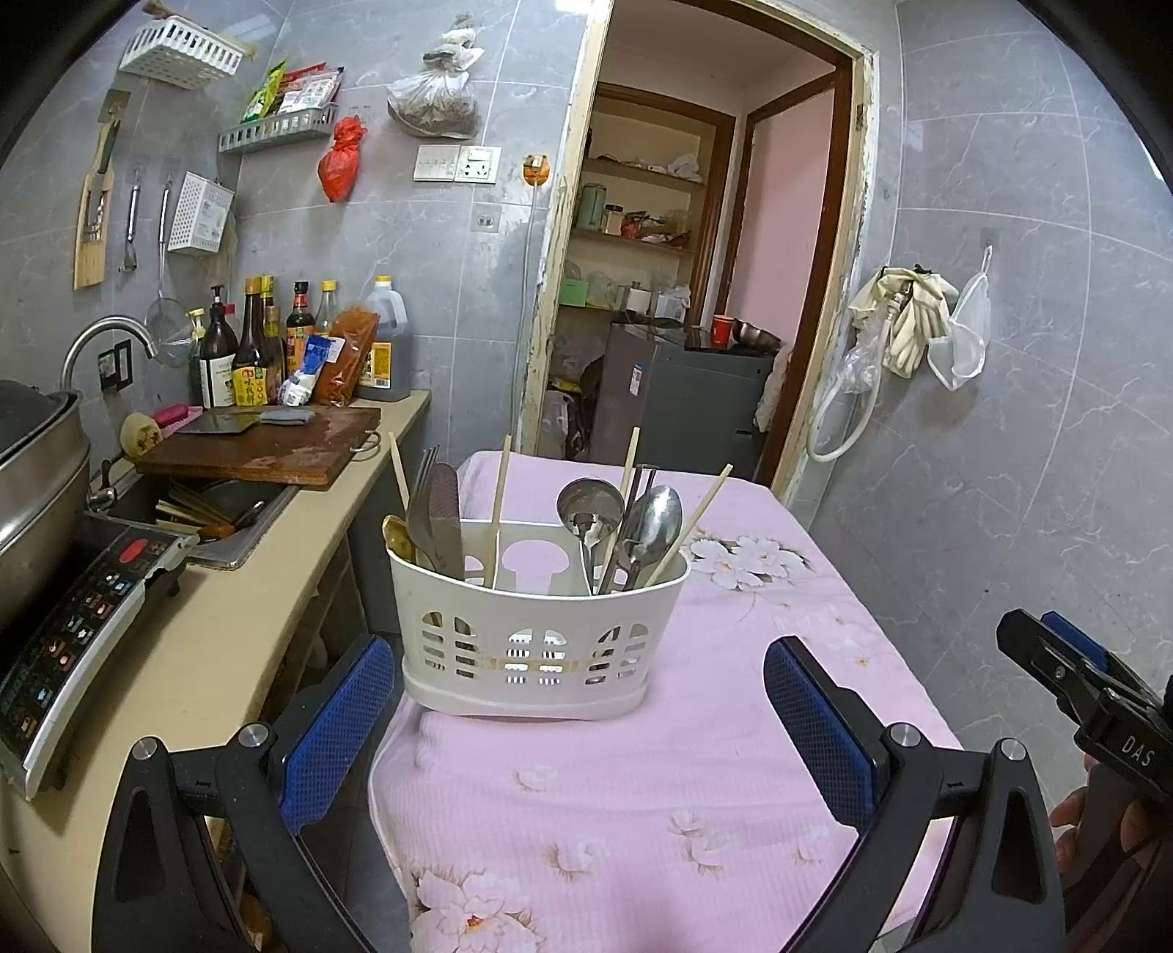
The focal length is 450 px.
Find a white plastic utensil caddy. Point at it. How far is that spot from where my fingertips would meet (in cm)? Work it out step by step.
Where the fingertips would meet: at (578, 629), depth ~ 13.1 cm
White plastic utensil caddy: at (564, 653), depth ~ 26.9 cm
Forward = object depth - fingertip depth = 26.9 - 13.1 = 13.8 cm
Right of the fingertips ~ -0.9 cm
Down from the fingertips ~ 5.3 cm
Total distance = sqrt(forward**2 + right**2 + down**2) = sqrt(13.8**2 + (-0.9)**2 + 5.3**2) = 14.8 cm
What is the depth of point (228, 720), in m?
0.223
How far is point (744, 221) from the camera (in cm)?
164.9
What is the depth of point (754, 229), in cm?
157.5
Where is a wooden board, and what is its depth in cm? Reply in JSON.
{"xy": [311, 454], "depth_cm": 52.4}
